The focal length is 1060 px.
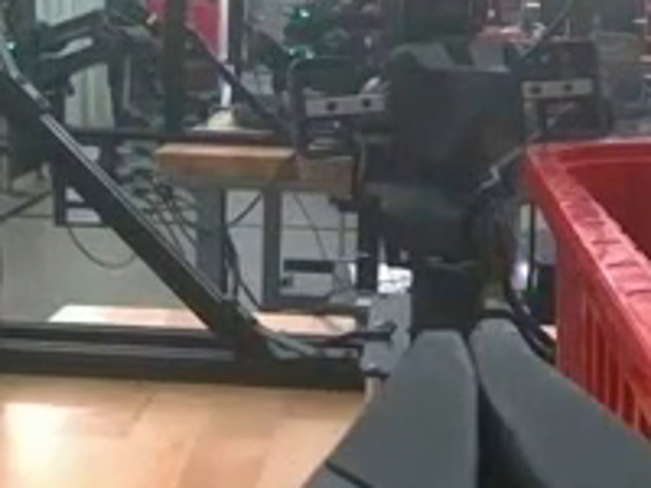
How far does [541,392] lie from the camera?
0.091m

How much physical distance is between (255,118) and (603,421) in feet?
7.197

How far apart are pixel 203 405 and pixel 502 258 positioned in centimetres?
23.3

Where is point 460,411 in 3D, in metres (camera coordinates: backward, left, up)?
(-0.088, -0.011, -0.014)

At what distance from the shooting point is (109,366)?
30.97 inches

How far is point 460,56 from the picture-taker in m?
0.594

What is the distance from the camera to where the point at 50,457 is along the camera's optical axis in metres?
0.648

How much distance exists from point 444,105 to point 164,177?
147.4 cm

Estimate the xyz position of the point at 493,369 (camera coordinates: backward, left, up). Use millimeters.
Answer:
(-98, -16, -12)

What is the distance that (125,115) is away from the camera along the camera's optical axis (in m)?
2.180

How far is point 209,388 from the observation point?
76.7 cm

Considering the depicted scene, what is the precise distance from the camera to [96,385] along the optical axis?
30.39 inches

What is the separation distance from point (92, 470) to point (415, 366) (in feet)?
1.844

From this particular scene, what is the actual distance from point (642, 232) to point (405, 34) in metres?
0.193

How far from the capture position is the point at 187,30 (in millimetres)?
2151

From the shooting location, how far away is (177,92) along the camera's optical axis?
2.159m

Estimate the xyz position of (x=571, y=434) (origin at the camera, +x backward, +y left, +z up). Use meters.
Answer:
(-0.082, -0.019, -0.015)
